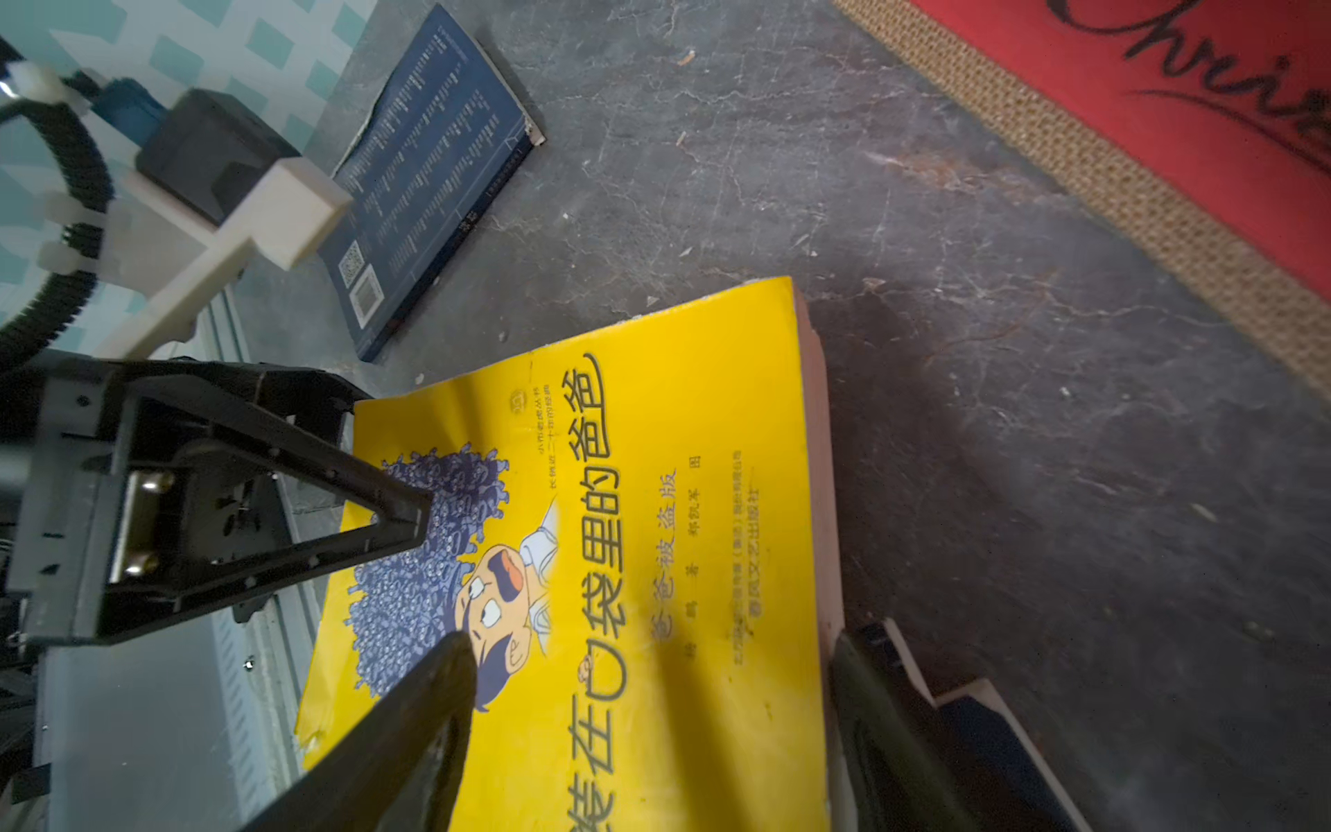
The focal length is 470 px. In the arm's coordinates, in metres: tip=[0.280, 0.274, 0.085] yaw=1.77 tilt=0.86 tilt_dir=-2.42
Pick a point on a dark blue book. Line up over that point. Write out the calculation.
Dark blue book: at (450, 134)
Where the gripper would land: (704, 647)
Gap right in the image ≈ -0.186 m
Gap up in the image ≈ 0.254 m
Image right, in the arm's axes = (cos(yaw), sin(yaw)) = (cos(1.77), sin(1.77)) = (-0.198, 0.980)
Image up, in the arm's axes = (-sin(yaw), cos(yaw)) = (-0.980, -0.198)
Move = gap right * image right + gap up * image up = -0.186 * (-0.198, 0.980) + 0.254 * (-0.980, -0.198) = (-0.212, -0.233) m
Goal = tip + move = (0.280, 0.274) + (-0.212, -0.233) = (0.068, 0.041) m
Distance to move = sqrt((-0.212)^2 + (-0.233)^2) = 0.315 m
Lined up already (within 0.02 m)? 0.315 >= 0.02, so no
